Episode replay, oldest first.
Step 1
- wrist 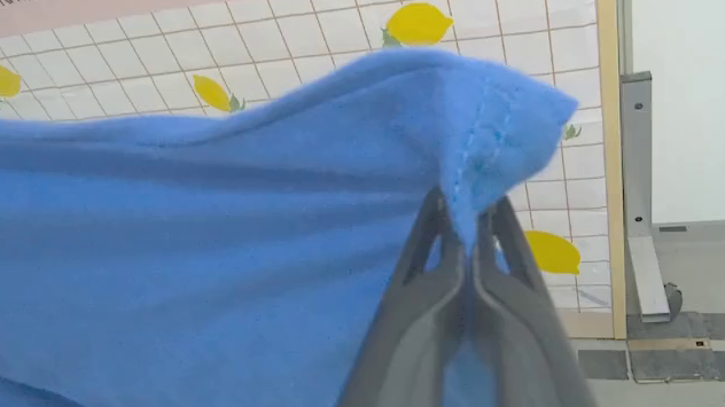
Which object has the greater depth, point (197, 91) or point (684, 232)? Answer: point (684, 232)
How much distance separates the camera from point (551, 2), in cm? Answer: approximately 53.6 cm
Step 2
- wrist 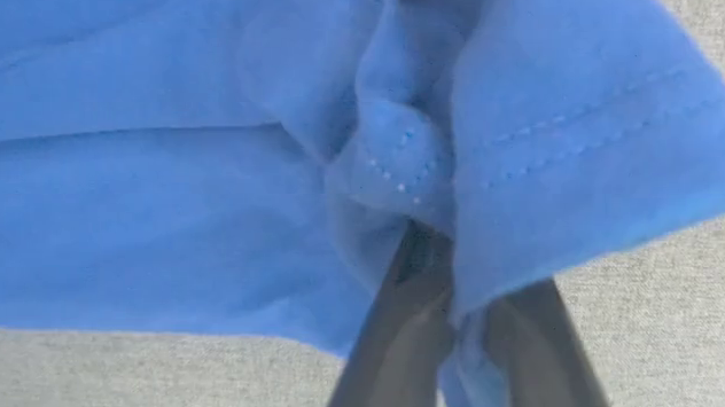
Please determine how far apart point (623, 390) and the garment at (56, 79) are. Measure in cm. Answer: approximately 18.5 cm
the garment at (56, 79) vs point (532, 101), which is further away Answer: the garment at (56, 79)
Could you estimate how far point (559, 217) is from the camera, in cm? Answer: approximately 7.6 cm
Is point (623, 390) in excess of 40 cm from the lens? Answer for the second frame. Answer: no
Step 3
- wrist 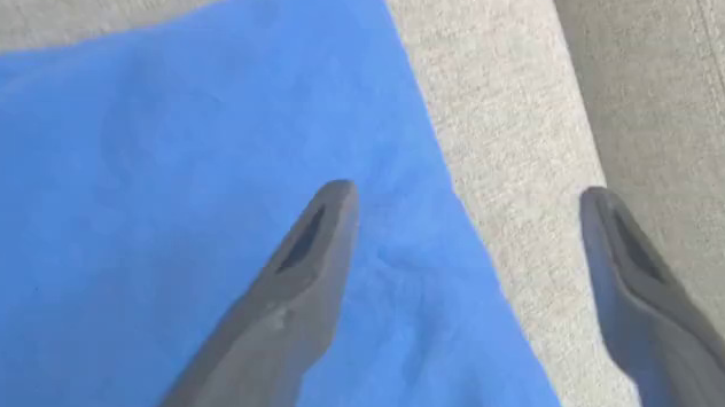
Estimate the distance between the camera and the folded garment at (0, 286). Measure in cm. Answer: approximately 13.8 cm
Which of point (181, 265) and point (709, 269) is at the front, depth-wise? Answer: point (181, 265)
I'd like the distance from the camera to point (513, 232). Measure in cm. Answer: approximately 20.3 cm
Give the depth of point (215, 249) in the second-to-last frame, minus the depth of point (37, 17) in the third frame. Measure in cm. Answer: 2.8 cm
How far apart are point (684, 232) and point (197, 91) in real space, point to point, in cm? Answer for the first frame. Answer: approximately 78.7 cm
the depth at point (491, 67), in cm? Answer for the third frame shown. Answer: approximately 20.1 cm
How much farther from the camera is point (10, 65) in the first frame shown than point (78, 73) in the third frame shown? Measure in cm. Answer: 65.5 cm
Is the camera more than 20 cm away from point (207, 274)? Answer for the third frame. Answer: no
